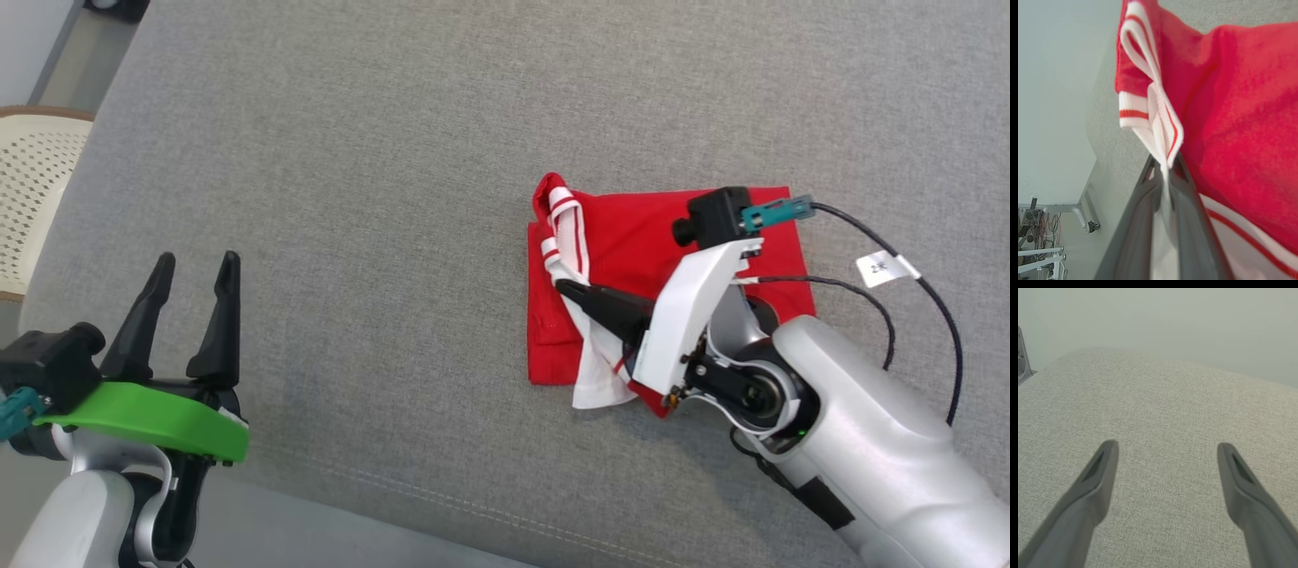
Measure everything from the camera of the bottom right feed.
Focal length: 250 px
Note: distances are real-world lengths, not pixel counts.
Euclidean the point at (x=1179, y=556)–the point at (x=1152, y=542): 25 millimeters
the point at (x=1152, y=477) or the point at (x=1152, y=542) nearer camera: the point at (x=1152, y=542)
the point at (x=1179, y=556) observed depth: 201 millimeters
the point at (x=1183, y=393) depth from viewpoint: 374 millimeters
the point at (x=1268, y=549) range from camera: 68 millimeters
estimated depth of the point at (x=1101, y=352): 458 millimeters
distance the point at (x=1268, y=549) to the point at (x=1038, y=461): 242 millimeters
